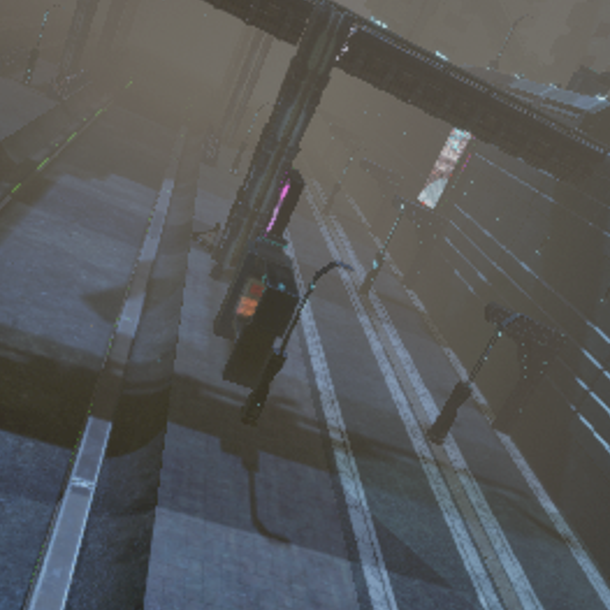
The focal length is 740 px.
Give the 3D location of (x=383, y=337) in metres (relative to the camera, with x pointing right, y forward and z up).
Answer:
(3.92, 35.99, -1.75)

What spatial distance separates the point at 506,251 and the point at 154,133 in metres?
36.0

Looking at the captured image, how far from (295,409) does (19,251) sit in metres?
13.1

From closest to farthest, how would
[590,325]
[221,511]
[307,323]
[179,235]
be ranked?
[221,511]
[590,325]
[307,323]
[179,235]

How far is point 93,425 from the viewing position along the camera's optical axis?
19.6 metres

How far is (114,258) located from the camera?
33.4 meters

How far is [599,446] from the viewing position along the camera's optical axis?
25376 millimetres

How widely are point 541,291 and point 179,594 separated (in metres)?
23.4

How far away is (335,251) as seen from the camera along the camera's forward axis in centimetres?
4800

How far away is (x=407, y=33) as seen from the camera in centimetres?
7354

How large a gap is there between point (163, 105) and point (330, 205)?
29.6 m

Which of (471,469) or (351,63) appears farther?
(351,63)

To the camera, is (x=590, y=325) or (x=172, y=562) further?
(x=590, y=325)

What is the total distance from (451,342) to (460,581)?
71.1ft

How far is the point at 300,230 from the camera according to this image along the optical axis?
161 ft

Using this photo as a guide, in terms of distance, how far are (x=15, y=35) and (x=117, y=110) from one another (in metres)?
13.2

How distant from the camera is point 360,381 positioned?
96.8 ft

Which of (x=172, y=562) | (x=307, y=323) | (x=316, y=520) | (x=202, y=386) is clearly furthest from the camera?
(x=307, y=323)

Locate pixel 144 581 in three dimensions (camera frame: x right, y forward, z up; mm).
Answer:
(-3238, 14829, -5691)

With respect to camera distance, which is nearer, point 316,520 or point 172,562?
point 172,562

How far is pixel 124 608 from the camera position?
47.3ft

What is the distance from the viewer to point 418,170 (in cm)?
5648

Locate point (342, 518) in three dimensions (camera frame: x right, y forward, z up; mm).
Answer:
(1050, 19772, -5897)
